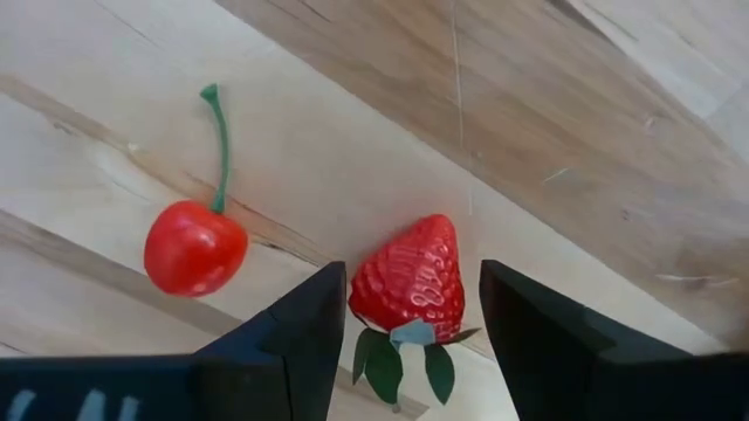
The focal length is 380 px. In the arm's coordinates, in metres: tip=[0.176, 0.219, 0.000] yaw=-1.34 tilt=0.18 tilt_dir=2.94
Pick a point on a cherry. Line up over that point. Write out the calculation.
Cherry: pixel (192, 244)
Where the gripper would land: (418, 276)
Error right in the image ≈ -0.057 m
Error up in the image ≈ 0.016 m
Image right, in the arm's axes = (cos(yaw), sin(yaw)) = (cos(-1.34), sin(-1.34)) = (0.229, -0.973)
Image up, in the arm's axes = (-sin(yaw), cos(yaw)) = (0.973, 0.229)
Move = error right × image right + error up × image up = -0.057 × (0.229, -0.973) + 0.016 × (0.973, 0.229) = (0.003, 0.059) m
Target = tip + move = (0.176, 0.219) + (0.003, 0.059) = (0.179, 0.278) m
Length of the move = √(0.003² + 0.059²) = 0.059 m
Lined up before moving (within 0.02 m)? 0.059 ≥ 0.02, so no
